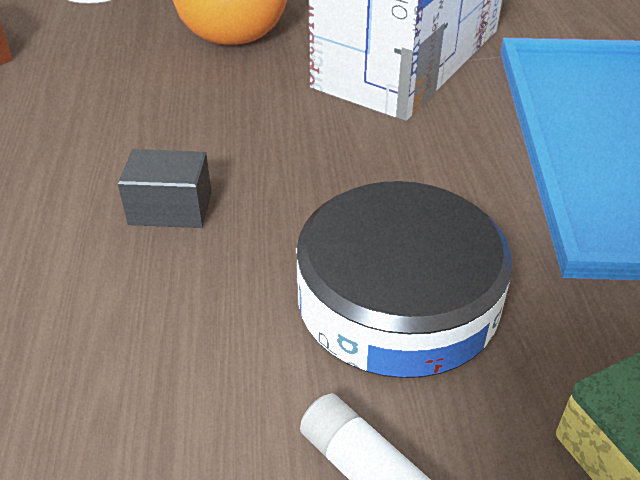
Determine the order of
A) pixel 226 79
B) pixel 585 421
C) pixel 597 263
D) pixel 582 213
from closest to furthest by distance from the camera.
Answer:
1. pixel 585 421
2. pixel 597 263
3. pixel 582 213
4. pixel 226 79

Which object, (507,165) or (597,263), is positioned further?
(507,165)

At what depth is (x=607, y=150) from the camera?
38.4 cm

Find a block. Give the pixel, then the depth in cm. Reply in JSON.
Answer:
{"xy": [165, 188], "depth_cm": 32.8}

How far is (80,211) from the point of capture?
1.159ft

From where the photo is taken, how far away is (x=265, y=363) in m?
0.287

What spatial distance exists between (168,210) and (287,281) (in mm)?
67

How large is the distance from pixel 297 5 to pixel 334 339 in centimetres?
31.4

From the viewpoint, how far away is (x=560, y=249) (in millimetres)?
325

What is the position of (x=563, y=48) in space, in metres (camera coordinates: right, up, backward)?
(0.152, 0.120, -0.454)

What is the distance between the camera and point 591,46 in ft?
1.484

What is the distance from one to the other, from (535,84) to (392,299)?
0.226 meters

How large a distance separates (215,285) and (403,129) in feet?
0.491

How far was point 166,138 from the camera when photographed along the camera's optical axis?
0.397m

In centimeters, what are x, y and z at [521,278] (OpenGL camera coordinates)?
(8.9, -1.7, -32.0)

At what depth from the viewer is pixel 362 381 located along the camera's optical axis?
11.04 inches

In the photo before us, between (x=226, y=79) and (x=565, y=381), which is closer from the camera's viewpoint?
(x=565, y=381)

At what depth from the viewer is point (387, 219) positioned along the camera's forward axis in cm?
29.6
